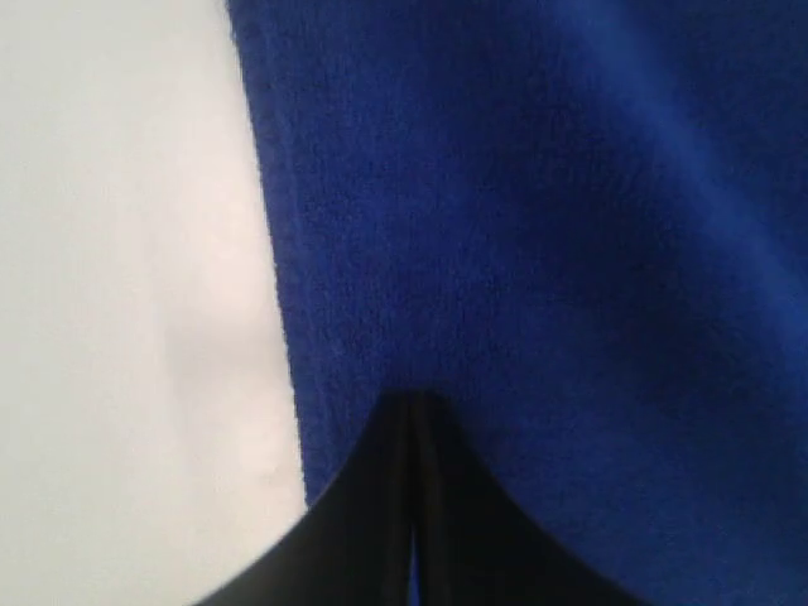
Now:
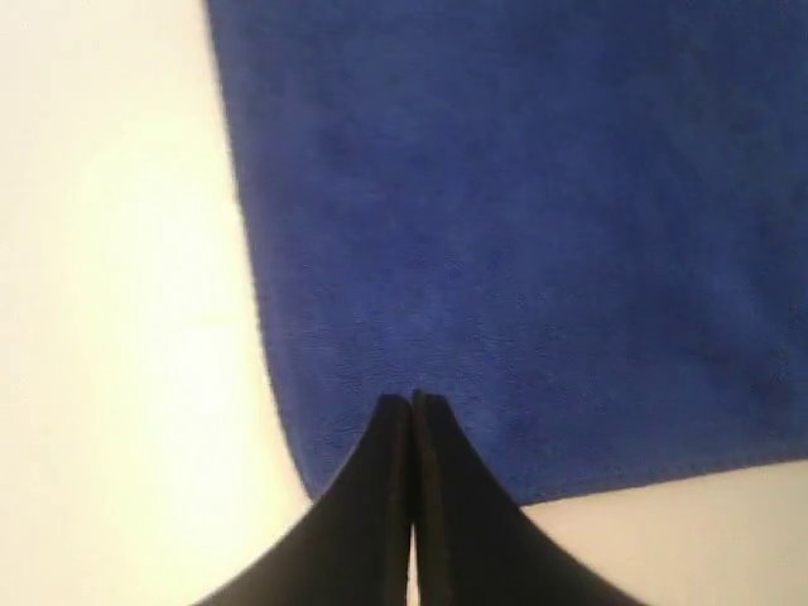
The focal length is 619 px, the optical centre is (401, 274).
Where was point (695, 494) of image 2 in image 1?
out of view
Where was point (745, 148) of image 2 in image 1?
out of view
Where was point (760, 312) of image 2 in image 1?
out of view
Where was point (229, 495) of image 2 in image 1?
out of view
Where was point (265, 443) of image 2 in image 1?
out of view
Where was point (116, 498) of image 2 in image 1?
out of view
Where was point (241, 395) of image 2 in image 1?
out of view
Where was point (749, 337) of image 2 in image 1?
out of view
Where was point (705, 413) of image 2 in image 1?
out of view
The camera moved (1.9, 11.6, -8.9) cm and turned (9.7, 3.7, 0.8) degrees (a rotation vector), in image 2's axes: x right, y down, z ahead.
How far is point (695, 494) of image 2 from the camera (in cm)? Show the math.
In image 1: out of view, so can't triangulate
Depth ≈ 21.0 cm
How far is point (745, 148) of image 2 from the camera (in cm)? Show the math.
In image 1: out of view, so can't triangulate
Depth ≈ 20.6 cm
